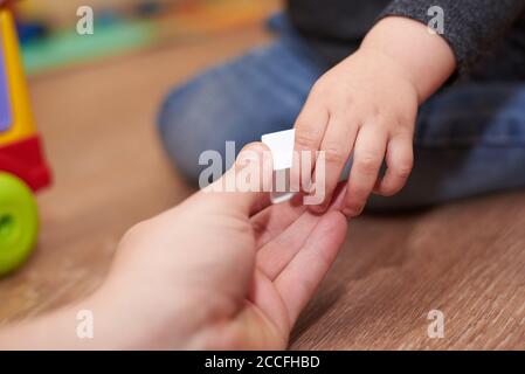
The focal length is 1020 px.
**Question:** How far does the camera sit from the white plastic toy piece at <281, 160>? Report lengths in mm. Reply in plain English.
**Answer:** From the viewpoint of this photo, the white plastic toy piece at <281, 160> is 573 mm away.

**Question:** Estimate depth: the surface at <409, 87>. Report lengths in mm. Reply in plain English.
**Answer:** The distance from the camera to the surface at <409, 87> is 615 mm.

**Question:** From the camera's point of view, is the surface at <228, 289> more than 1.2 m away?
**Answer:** no

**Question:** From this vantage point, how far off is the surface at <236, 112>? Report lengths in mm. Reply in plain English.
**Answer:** The surface at <236, 112> lies at roughly 833 mm from the camera.

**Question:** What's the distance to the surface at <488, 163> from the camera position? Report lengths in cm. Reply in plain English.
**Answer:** The depth of the surface at <488, 163> is 76.2 cm.

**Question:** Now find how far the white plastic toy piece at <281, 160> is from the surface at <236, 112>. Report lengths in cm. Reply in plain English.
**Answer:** A straight line from the surface at <236, 112> to the white plastic toy piece at <281, 160> would be 26.7 cm long.

